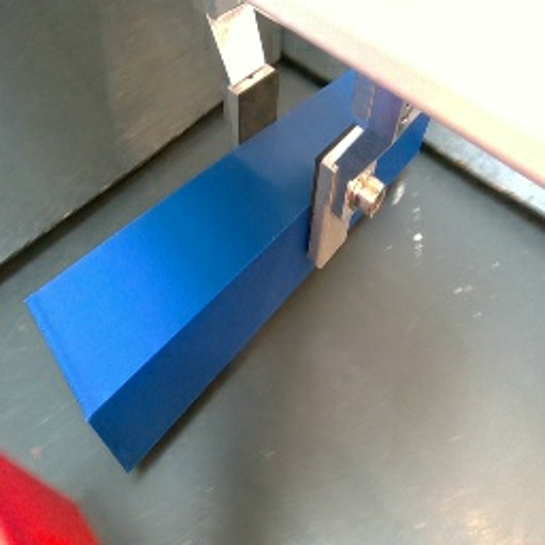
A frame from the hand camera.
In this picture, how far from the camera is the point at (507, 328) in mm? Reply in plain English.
The point at (507, 328) has a depth from the camera of 164 millimetres.
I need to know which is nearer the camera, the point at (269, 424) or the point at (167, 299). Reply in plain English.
Looking at the point at (269, 424) and the point at (167, 299), what sits nearer the lens is the point at (167, 299).
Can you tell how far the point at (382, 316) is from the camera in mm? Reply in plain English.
In camera coordinates, the point at (382, 316) has a depth of 162 millimetres.
